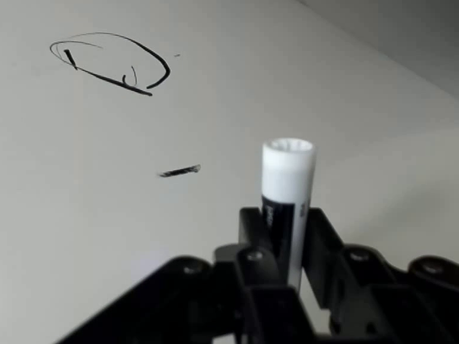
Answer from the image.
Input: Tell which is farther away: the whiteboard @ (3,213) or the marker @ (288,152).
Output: The whiteboard is further away.
